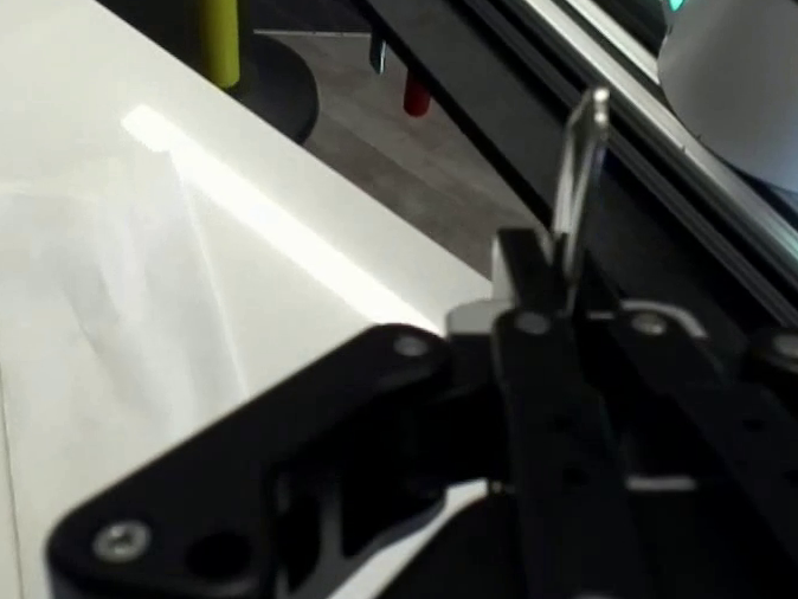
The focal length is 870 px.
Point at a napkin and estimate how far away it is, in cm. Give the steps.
Location: (113, 337)
Endpoints: (2, 388), (237, 361)
Apparent span = √((237 - 2)² + (388 - 361)²) = 237 px
True span ≈ 8.3 cm
Depth = focal length × true span / apparent span = 870 × 8.3 / 237 = 30.5 cm
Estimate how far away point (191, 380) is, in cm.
32.0
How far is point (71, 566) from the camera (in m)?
0.080
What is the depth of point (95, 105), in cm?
40.6
